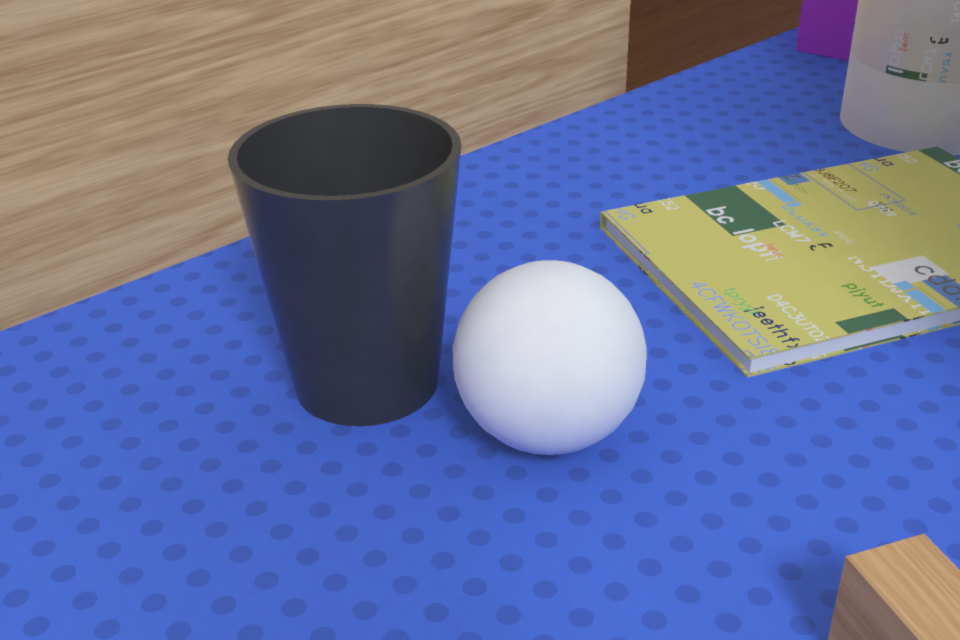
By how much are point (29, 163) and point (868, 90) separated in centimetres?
51.8

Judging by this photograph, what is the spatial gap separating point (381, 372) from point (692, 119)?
323 mm

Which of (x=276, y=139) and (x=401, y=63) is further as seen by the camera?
(x=401, y=63)

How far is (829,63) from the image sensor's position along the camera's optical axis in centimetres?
71.8

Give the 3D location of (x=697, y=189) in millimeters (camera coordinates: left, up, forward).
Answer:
(-110, 66, 571)

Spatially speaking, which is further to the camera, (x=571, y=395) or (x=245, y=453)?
(x=245, y=453)

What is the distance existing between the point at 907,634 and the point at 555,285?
14.9cm

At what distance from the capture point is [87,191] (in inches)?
30.19

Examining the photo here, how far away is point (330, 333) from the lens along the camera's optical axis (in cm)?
38.5

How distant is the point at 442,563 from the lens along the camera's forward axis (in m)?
0.35

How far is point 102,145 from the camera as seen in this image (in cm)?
76.1

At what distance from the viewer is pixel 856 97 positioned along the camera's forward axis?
615mm

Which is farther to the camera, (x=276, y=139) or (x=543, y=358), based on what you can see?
(x=276, y=139)

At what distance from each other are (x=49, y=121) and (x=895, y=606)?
2.039 ft

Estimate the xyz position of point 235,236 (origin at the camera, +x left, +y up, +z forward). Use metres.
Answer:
(0.188, 0.064, 0.864)

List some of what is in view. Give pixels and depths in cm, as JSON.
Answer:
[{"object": "book", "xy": [807, 257], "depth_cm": 49.2}, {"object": "cup", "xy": [353, 251], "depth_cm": 36.3}]

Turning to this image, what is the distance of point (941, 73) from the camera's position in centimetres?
57.5

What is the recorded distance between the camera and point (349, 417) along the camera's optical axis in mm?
410
